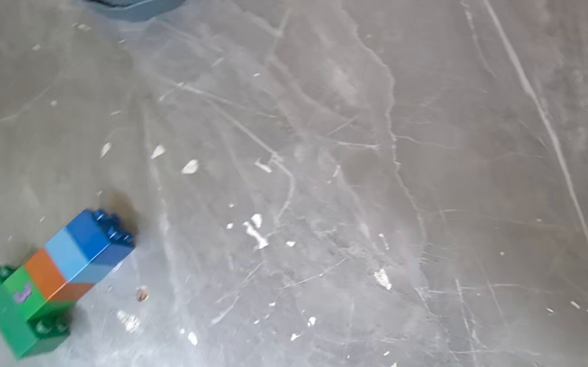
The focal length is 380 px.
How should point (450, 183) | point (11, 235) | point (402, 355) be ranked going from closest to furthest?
point (402, 355)
point (450, 183)
point (11, 235)

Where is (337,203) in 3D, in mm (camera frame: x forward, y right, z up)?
(290, 34, -16)

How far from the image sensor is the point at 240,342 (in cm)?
27.3

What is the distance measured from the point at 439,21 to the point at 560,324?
0.751 feet

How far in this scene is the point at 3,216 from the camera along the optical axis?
31.4cm

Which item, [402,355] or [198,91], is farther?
[198,91]

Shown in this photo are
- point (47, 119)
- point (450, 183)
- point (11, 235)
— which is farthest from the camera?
point (47, 119)

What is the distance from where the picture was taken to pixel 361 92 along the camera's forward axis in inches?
12.19

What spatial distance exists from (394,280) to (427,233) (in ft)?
0.13

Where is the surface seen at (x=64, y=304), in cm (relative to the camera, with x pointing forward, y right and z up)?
(27.9, -16.9, -8.4)

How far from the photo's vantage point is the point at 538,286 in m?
0.26

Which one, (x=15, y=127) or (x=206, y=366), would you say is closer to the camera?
(x=206, y=366)

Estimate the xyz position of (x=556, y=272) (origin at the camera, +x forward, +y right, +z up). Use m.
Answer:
(0.265, 0.188, -0.060)

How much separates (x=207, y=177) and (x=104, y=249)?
0.289ft

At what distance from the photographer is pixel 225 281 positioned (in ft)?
0.93

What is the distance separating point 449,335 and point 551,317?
0.236 ft

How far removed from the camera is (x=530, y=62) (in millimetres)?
303

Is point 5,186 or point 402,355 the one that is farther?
point 5,186

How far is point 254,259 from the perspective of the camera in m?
0.29

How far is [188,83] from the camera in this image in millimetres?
325

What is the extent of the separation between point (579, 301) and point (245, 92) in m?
0.28

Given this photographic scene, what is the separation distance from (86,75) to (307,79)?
18.3cm

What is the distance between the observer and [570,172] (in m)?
0.28
